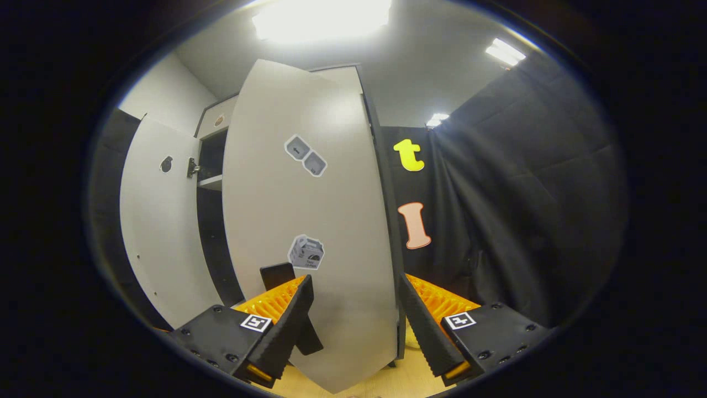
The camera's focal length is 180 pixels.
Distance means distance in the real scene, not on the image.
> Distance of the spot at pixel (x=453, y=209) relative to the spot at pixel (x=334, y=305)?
95.3 cm
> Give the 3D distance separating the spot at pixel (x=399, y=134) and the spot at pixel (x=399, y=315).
119.7 cm
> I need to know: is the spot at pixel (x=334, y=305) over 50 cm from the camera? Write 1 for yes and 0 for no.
0
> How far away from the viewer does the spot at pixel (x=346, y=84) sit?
32.2 cm
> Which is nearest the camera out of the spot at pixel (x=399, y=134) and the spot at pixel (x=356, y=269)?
The spot at pixel (x=356, y=269)
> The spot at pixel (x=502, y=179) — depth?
61.0 cm
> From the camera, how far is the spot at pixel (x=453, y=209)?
95.4 cm
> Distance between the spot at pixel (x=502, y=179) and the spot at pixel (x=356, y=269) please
81.6 cm
